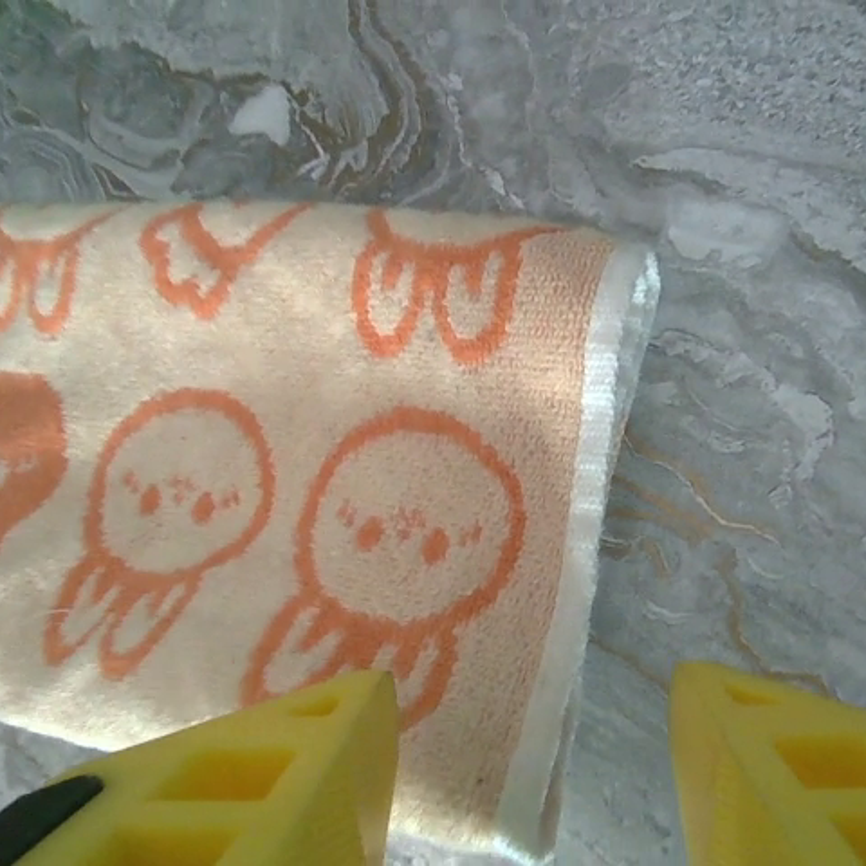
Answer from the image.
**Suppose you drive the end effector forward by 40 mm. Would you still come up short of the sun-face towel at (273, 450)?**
Yes.

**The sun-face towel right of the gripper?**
No.

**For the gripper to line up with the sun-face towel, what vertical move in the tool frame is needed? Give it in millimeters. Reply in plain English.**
Moving 3 mm up aligns it.

